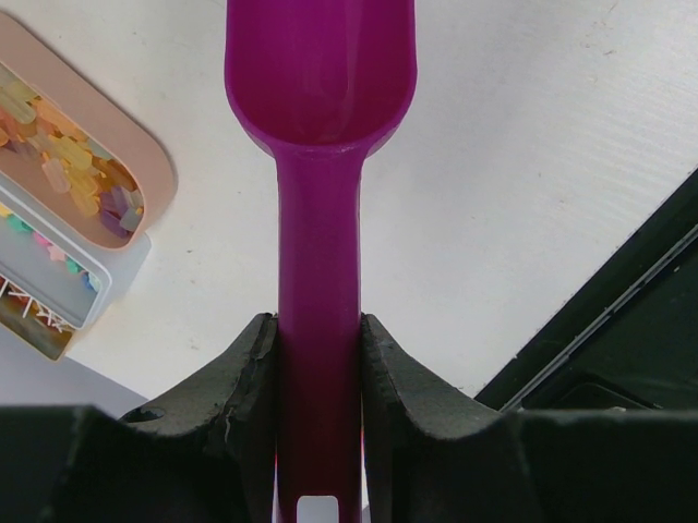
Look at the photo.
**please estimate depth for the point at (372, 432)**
10 cm

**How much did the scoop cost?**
I can't tell the scoop's price from the photo.

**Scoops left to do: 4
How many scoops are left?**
There are 4 scoops left to do.

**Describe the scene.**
A dark gripper holds a magenta scoop above a white surface. On the left are containers holding small colourful pieces, including a pink one with yellow, orange and purple pieces. A dark green object with a raised edge is at the lower right.

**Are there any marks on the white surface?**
Yes, it has small specks and faint scuffs scattered across it.

